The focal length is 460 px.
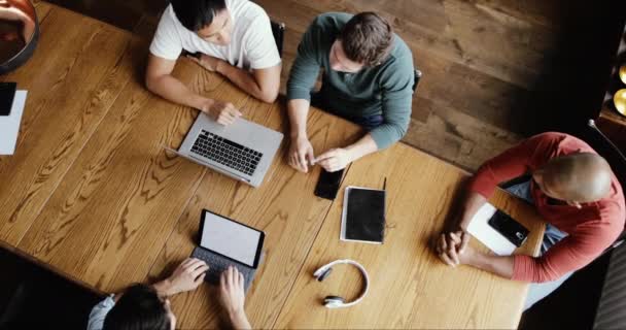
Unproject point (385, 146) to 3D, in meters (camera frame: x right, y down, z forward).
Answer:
(0.26, -0.06, 1.64)

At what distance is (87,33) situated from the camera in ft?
6.21

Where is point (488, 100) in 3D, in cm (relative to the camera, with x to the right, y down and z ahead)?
(103, -38, 267)

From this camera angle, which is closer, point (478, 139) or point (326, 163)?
point (326, 163)

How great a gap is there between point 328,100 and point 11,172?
4.12 feet

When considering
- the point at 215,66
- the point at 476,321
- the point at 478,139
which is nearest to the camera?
the point at 476,321

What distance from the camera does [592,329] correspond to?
199 cm

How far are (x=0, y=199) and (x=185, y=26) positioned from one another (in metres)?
0.89

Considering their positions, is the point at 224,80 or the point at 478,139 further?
the point at 478,139

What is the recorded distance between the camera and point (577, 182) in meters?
1.33

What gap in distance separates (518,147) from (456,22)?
1.54 metres

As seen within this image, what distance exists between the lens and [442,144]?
2562 mm

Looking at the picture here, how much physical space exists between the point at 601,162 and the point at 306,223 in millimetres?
922

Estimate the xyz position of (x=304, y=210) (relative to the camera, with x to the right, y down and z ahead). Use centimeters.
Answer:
(-3, 16, 158)

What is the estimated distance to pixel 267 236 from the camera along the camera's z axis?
60.6 inches

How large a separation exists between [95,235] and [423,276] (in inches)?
43.6

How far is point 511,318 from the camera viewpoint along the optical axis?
1.42 meters

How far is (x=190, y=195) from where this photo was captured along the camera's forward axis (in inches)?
63.2

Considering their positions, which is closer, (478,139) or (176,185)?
(176,185)

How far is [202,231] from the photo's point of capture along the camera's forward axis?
60.2 inches

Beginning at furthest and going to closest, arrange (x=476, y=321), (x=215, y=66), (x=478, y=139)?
(x=478, y=139) → (x=215, y=66) → (x=476, y=321)

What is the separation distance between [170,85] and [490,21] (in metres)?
2.12

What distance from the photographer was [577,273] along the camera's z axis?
7.34 ft
